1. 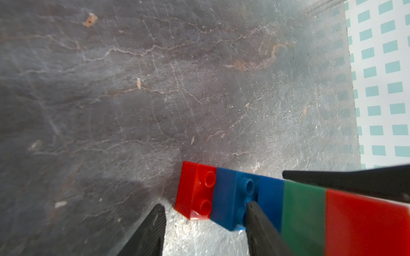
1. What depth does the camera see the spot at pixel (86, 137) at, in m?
About 0.085 m.
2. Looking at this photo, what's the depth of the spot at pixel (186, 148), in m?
Its depth is about 0.123 m.
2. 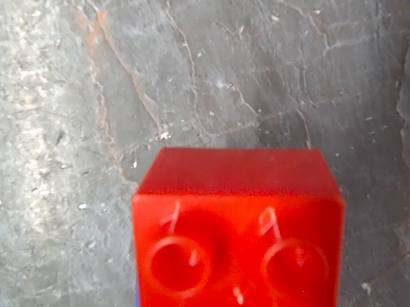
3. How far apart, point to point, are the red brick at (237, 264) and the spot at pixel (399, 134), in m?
That's roughly 0.087 m.
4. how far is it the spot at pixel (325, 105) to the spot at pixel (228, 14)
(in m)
Roughly 0.041 m in a straight line.
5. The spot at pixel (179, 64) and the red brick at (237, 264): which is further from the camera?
The spot at pixel (179, 64) lies farther out.
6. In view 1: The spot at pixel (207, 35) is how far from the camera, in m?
It's 0.142 m away.
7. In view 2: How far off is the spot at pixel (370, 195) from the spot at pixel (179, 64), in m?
Around 0.076 m, point to point.
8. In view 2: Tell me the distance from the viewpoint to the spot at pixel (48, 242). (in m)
I'd say 0.128 m.
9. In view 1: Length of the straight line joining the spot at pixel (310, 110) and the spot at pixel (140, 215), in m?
Looks like 0.301 m.
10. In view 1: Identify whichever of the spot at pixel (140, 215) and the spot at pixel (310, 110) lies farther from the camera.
The spot at pixel (310, 110) is farther.
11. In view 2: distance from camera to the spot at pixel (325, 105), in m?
I'd say 0.116 m.
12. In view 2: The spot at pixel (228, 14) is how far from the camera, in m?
It's 0.109 m away.
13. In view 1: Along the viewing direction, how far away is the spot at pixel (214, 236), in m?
0.136 m or so.
